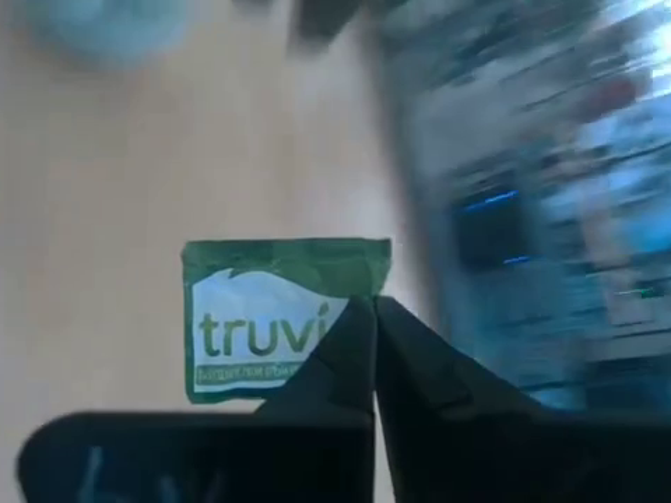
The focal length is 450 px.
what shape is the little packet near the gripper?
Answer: it's roughly rectangular, close to a square.
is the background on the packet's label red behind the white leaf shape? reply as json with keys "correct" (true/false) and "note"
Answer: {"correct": false, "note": "the background behind the white leaf shape is green, not red"}
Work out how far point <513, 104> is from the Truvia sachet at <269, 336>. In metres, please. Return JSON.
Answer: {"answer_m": 3.19}
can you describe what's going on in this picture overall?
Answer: a dark gripper is at the bottom of the view, with a small branded packet at its tip. behind it there's a blurry pale, tan surface on the left and a cluttered, bluish-grey area on the right. a blurry pale teal object also shows in the top left.
